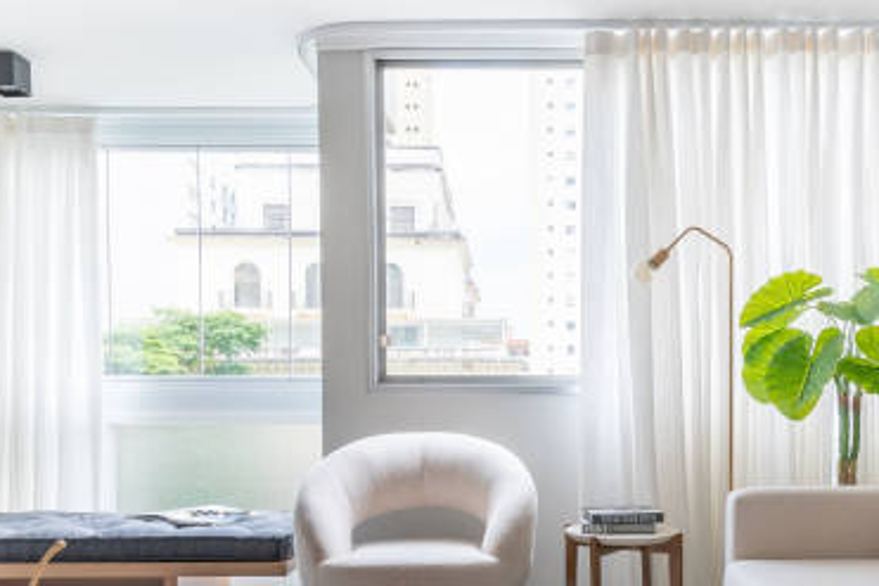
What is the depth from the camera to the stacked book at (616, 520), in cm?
346.3
